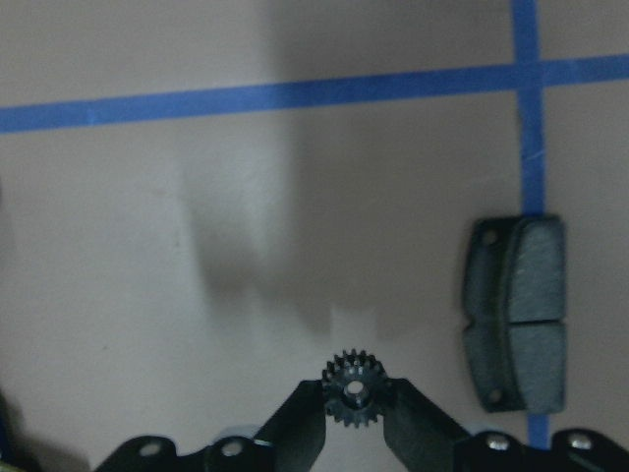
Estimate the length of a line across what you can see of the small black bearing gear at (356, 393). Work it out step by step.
True size ≈ 2.3 cm
Edge pixels: (351, 351), (361, 423)
Apparent size = √((361 − 351)² + (423 − 351)²) = 73 px
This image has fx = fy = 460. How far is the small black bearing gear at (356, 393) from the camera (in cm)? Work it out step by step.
Depth = focal length × true size ÷ apparent size = 460 × 2.3 ÷ 73 = 14.5 cm
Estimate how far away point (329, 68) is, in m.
0.174
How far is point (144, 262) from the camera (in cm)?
18.7
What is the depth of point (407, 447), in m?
0.110
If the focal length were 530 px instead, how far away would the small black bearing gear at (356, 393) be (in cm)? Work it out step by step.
Depth = focal length × true size ÷ apparent size = 530 × 2.3 ÷ 73 = 16.7 cm
